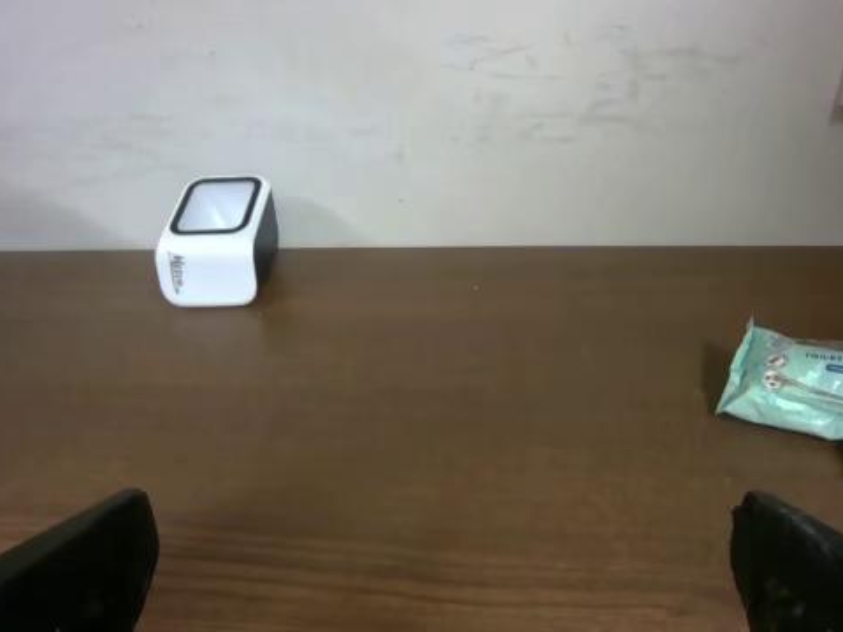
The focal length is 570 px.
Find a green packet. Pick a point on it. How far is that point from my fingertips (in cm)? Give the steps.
Where the fingertips would meet: at (434, 523), depth ≈ 9.5 cm
Green packet: at (824, 388), depth ≈ 33.7 cm
Forward = object depth - fingertip depth = 33.7 - 9.5 = 24.2 cm
Right of the fingertips ≈ 23.2 cm
Down from the fingertips ≈ 1.0 cm
Straight-line distance = √(forward² + right² + down²) = √(24.2² + 23.2² + 1.0²) = 33.5 cm
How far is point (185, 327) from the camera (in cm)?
50.0
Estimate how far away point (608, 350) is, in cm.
44.4
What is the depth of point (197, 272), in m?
0.51
